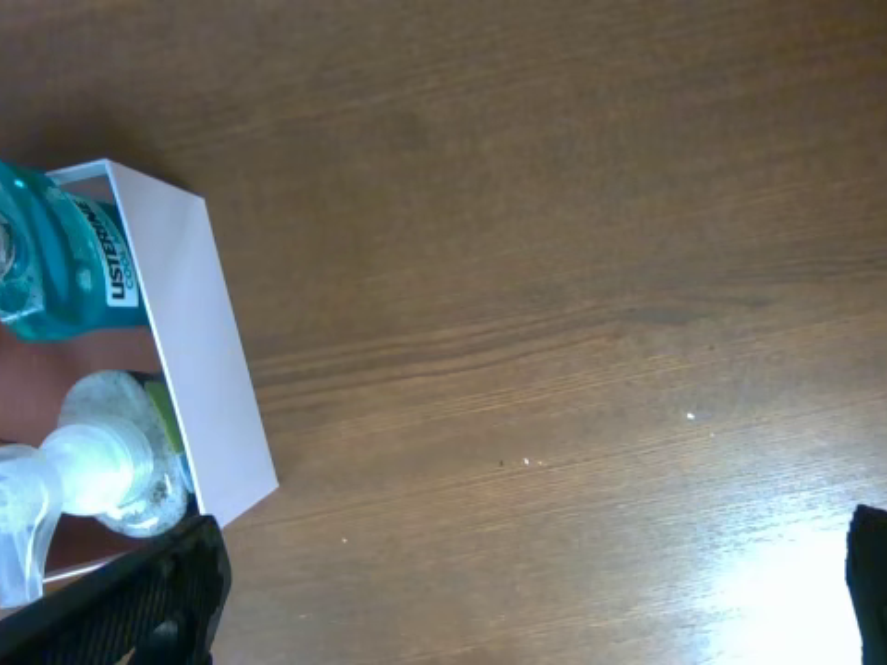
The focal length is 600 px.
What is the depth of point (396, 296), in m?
0.380
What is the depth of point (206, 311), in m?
0.342
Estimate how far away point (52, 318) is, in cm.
25.3
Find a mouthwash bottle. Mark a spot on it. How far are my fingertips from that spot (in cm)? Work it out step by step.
Where the fingertips would meet: at (512, 550), depth ≈ 9.5 cm
Mouthwash bottle: at (28, 241), depth ≈ 24.3 cm
Ahead = object depth - fingertip depth = 24.3 - 9.5 = 14.8 cm
Right of the fingertips ≈ -19.9 cm
Down from the fingertips ≈ -7.2 cm
Straight-line distance = √(ahead² + right² + down²) = √(14.8² + (-19.9)² + (-7.2)²) = 25.8 cm
